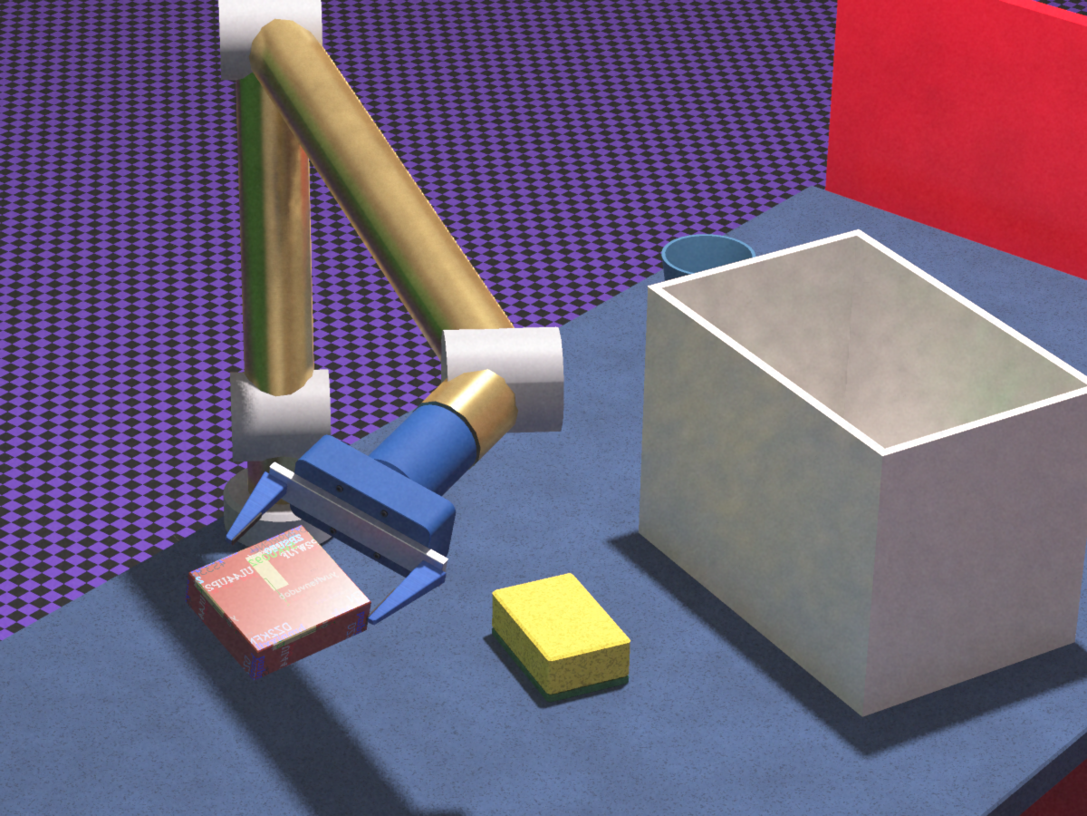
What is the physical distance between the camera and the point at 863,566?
2419 mm

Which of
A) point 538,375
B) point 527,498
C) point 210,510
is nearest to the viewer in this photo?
point 538,375

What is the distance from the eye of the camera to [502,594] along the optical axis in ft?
8.32

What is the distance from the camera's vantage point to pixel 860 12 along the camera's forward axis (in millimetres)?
3203

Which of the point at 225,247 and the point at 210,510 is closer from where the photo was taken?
the point at 210,510

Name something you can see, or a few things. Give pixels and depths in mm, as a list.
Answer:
- sponge (560, 637): 2484 mm

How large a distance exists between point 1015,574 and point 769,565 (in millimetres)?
183

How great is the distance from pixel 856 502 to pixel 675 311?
0.790 feet

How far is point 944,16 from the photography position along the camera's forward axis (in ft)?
10.31

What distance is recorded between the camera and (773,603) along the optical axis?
2.54 meters

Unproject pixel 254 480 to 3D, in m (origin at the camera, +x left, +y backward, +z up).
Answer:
(0.226, -2.650, -0.057)

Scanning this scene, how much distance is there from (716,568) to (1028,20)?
74.7 cm

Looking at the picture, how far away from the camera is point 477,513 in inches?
106.81

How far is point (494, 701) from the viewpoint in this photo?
8.133 feet

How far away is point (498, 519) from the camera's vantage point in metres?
2.71

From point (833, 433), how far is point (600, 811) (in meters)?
0.32

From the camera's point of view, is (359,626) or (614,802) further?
(614,802)

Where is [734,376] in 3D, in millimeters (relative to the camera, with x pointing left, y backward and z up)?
(-142, -2509, 23)
